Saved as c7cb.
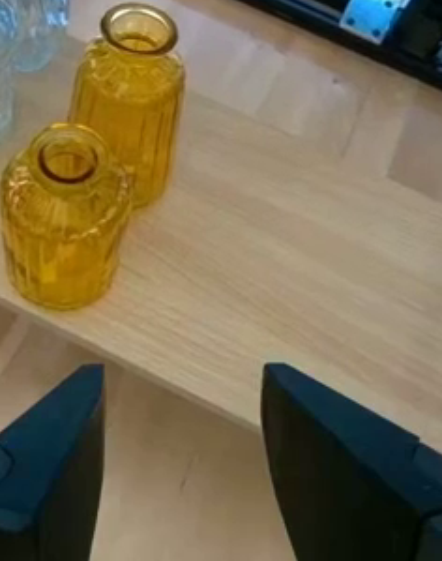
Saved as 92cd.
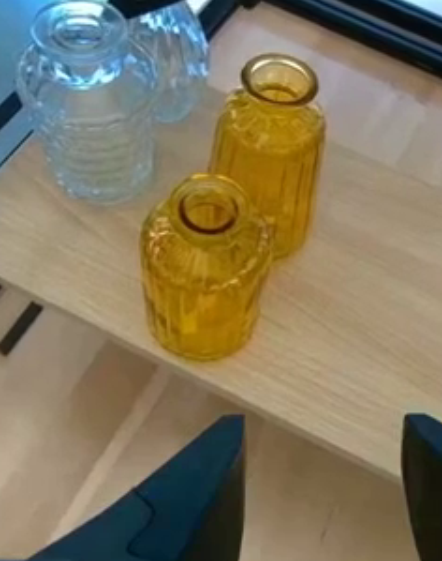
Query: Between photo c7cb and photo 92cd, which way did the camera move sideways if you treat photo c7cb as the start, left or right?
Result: Left
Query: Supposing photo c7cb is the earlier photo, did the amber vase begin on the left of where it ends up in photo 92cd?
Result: Yes
